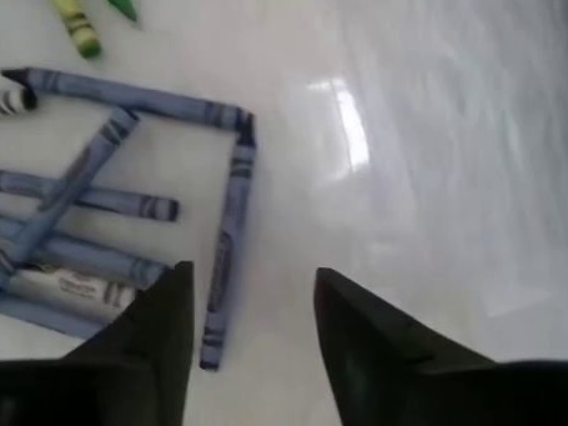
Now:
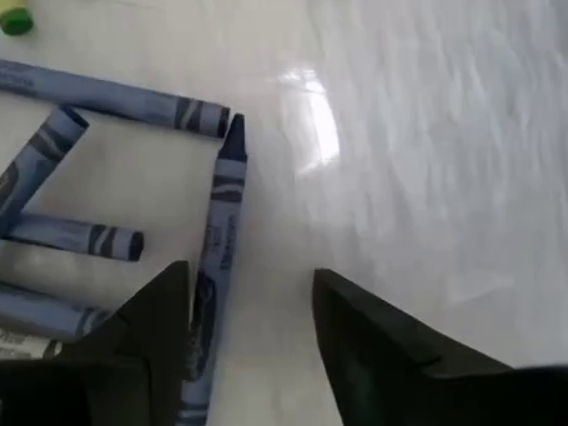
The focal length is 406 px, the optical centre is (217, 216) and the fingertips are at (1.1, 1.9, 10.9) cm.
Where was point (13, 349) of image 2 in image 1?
[82, 285]
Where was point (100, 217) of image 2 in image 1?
[147, 190]
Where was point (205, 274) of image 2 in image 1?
[224, 231]
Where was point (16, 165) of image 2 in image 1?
[90, 149]
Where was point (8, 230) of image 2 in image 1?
[80, 197]
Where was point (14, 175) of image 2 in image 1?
[87, 156]
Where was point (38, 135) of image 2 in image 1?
[106, 127]
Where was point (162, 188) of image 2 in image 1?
[194, 168]
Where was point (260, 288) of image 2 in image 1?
[269, 255]
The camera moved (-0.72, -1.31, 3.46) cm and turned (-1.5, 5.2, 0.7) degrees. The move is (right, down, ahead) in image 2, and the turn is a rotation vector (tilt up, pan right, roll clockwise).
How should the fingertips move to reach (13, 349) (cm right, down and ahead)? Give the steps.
Same point in image 1: (82, 285)
Lens distortion: small
With the camera's turn undone = (82, 285) rotated by (1.5, -5.2, -0.7) degrees = (41, 278)
Disparity in y = 278 - 349 = -71 px
Pixels from centre = 278 - 216 = 62 px
Depth = (focal length * move down - pixels from centre * move ahead) / disparity = (406 * (-1.31) - 62 * 3.46) / (-71) = (-531.86 - 214.52) / (-71) = -746.38 / (-71) = 10.5 cm
Right of the camera = (x - centre x) * depth / focal length = (13 - 217) * 10.5 / 406 = -5.3 cm
Down from the camera = (y - centre y) * depth / focal length = (349 - 216) * 10.5 / 406 = 3.4 cm
From the fingertips = (right, down, depth) - fingertips = (-5.3, 3.4, 10.5) - (1.1, 1.9, 10.9) = (-6.4, 1.5, -0.4) cm
Is that point where the fingertips would close? no
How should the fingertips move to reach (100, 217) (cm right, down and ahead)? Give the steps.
Same point in image 1: (147, 190)
Lens distortion: small
With the camera's turn undone = (147, 190) rotated by (1.5, -5.2, -0.7) degrees = (108, 180)
Disparity in y = 180 - 217 = -37 px
Pixels from centre = 180 - 216 = -36 px
Depth = (focal length * move down - pixels from centre * move ahead) / disparity = (406 * (-1.31) - (-36) * 3.46) / (-37) = (-531.86 - (-124.56)) / (-37) = -407.3 / (-37) = 11.0 cm
Right of the camera = (x - centre x) * depth / focal length = (100 - 217) * 11.0 / 406 = -3.2 cm
Down from the camera = (y - centre y) * depth / focal length = (217 - 216) * 11.0 / 406 = 0.0 cm
From the fingertips = (right, down, depth) - fingertips = (-3.2, 0.0, 11.0) - (1.1, 1.9, 10.9) = (-4.3, -1.9, 0.1) cm
Is that point where the fingertips would close? maybe
